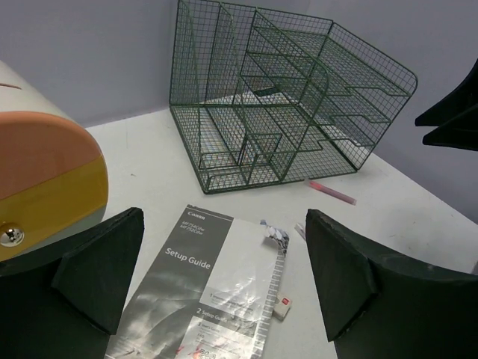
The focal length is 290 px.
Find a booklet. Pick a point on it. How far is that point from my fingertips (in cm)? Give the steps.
Where the fingertips would meet: pixel (222, 215), depth: about 14.9 cm
Booklet: pixel (202, 304), depth: about 39.2 cm
Forward = object depth - fingertip depth = 39.2 - 14.9 = 24.3 cm
Right of the fingertips: about -3.7 cm
Down from the fingertips: about 14.7 cm
Total distance = sqrt(forward^2 + right^2 + down^2) = sqrt(24.3^2 + (-3.7)^2 + 14.7^2) = 28.6 cm
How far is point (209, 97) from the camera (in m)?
0.80
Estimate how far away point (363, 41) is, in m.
0.72
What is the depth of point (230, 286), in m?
0.41
